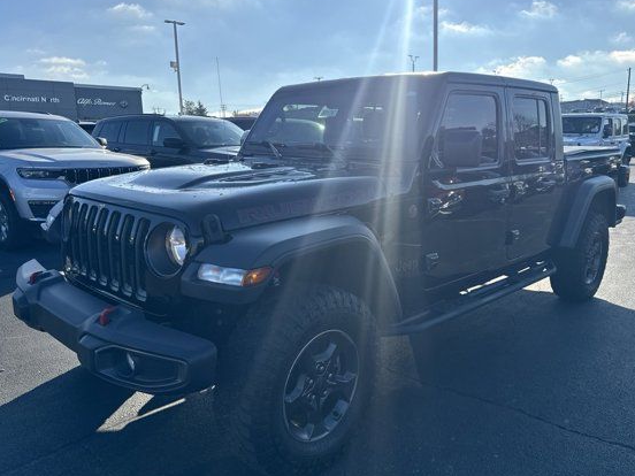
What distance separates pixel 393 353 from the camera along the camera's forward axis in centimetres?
432

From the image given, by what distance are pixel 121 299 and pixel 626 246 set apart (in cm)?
734

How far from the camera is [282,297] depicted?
2626 mm

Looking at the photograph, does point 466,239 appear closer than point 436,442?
No

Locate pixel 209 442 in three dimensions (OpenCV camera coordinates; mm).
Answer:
(-585, 1112, 3107)

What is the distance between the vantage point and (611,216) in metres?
5.61

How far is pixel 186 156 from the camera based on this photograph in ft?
31.6

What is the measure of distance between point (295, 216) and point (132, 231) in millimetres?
798

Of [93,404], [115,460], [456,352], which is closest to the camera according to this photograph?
[115,460]

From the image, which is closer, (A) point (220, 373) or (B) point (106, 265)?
(A) point (220, 373)

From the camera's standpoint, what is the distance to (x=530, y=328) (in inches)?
190

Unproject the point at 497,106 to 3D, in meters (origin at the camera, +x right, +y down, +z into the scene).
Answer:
(1.31, -0.95, 4.10)

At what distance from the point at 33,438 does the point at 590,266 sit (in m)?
4.85

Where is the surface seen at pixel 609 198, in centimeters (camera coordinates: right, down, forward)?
(286, -39, 552)

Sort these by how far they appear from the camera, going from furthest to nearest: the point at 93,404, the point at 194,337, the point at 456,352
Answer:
the point at 456,352
the point at 93,404
the point at 194,337

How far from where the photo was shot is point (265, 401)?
2.49 metres

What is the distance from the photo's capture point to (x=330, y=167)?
3.57m

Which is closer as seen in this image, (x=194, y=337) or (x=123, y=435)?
(x=194, y=337)

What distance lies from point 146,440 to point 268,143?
2.25m

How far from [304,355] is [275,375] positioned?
277 millimetres

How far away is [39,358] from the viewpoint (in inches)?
165

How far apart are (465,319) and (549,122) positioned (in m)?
1.84

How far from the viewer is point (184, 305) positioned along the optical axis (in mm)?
2656
